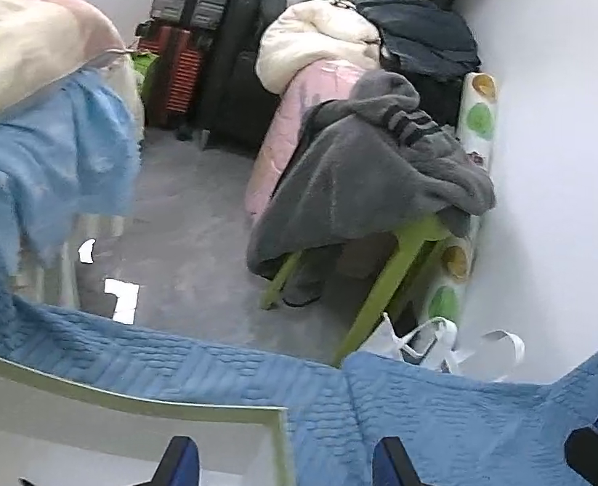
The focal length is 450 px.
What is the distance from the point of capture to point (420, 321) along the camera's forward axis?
1.027m

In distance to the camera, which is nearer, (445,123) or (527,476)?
(527,476)

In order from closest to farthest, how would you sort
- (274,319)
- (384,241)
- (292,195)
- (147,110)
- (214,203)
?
(292,195) → (274,319) → (384,241) → (214,203) → (147,110)

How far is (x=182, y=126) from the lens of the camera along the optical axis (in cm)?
167.2

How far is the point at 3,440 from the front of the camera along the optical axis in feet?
0.871

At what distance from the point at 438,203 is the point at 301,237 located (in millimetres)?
316

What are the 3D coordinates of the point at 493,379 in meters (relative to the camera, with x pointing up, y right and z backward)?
(-0.219, 0.333, -0.685)

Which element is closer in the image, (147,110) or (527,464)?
(527,464)

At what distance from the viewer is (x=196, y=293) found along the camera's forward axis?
107.6 cm

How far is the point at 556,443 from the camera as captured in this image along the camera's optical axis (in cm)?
50.0

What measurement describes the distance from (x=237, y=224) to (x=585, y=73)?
1046 millimetres

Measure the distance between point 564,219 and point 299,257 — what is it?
1.936ft

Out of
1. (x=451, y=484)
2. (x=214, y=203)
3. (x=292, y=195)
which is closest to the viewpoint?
(x=451, y=484)

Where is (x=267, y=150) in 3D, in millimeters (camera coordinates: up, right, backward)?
(272, -90, -1283)

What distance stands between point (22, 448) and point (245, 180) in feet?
4.496

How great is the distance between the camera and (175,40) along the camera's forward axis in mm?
1461

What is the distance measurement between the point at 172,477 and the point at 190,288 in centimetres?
102.2

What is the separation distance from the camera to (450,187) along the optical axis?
778 mm

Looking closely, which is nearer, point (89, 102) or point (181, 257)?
point (89, 102)

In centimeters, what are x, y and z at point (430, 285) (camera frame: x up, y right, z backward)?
(-9.3, 31.4, -103.5)

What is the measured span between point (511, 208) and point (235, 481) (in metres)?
0.884

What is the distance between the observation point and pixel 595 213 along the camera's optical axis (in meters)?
0.715

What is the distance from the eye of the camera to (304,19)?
4.107 feet
